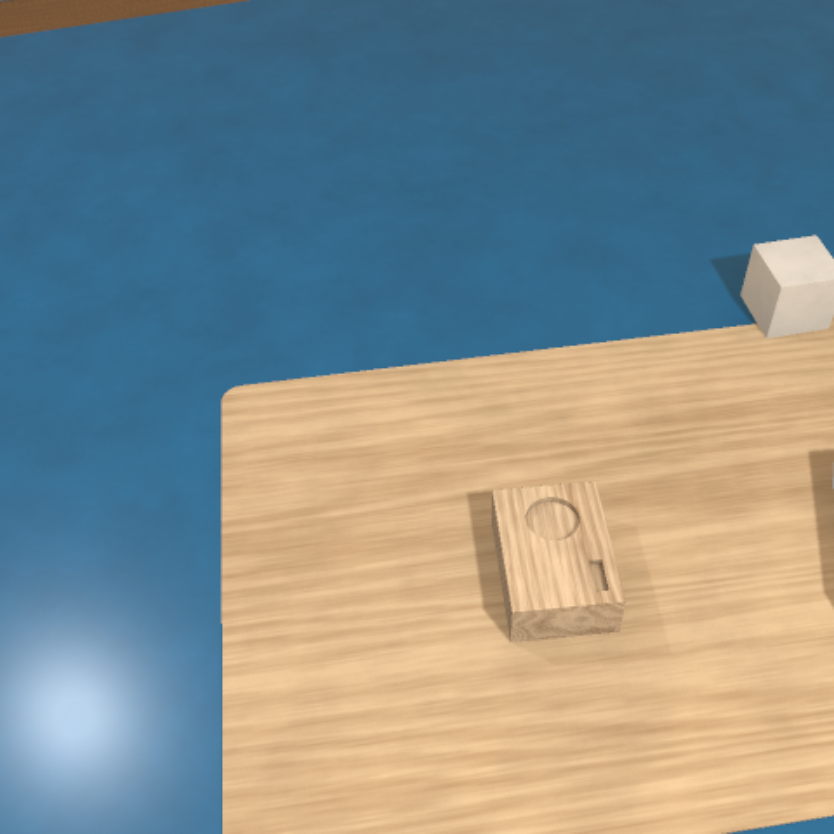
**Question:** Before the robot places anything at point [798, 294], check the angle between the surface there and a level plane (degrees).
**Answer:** 89°

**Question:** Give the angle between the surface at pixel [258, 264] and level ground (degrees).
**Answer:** 0°

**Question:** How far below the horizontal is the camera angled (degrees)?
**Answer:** 48°

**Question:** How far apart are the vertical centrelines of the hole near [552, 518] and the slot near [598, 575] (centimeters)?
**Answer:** 5 cm

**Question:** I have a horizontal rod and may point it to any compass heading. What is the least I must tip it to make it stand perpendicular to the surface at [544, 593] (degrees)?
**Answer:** 90°

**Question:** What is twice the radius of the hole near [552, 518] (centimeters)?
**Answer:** 3 cm

